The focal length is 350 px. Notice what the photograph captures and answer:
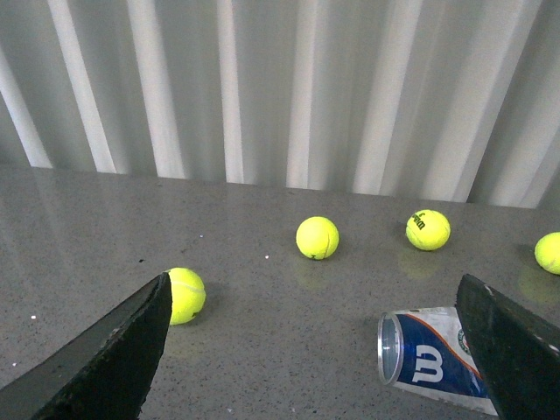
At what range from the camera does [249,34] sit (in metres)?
0.61

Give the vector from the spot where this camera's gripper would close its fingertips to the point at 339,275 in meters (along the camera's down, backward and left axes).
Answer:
(0.069, -0.425, -0.082)

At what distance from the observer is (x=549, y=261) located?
0.54 meters

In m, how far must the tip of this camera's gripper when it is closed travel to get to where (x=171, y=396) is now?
0.32

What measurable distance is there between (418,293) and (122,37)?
0.69 m

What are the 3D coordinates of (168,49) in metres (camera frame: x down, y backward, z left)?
(-0.308, -0.645, 0.207)

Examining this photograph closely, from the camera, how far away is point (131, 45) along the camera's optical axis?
657 millimetres

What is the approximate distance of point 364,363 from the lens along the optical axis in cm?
39.7

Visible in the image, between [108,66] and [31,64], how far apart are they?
0.551 ft

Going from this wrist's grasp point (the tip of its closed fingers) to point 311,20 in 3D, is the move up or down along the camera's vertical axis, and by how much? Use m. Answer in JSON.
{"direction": "up", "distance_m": 0.350}

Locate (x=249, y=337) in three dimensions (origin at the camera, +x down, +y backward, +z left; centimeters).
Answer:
(14.7, -42.0, 3.6)

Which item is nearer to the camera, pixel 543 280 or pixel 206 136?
pixel 543 280

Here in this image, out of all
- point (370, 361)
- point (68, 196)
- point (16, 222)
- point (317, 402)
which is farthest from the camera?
point (68, 196)

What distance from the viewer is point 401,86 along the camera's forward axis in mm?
630

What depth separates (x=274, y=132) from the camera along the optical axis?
716mm

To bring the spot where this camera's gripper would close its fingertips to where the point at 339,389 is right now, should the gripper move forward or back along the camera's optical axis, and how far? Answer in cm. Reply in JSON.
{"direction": "forward", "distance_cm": 26.6}

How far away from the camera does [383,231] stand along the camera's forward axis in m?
0.64

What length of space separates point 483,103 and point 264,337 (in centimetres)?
56.4

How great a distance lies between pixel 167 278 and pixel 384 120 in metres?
0.65

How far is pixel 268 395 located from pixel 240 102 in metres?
0.52

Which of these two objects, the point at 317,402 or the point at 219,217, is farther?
the point at 219,217

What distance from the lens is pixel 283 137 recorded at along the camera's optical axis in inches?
28.31

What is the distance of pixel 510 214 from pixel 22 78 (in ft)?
3.46

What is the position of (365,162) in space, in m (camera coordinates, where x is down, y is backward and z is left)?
(-0.110, -0.727, -0.178)

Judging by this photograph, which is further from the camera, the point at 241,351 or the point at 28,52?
the point at 28,52

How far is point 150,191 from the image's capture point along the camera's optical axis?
72.2 cm

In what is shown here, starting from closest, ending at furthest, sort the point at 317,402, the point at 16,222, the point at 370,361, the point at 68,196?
1. the point at 317,402
2. the point at 370,361
3. the point at 16,222
4. the point at 68,196
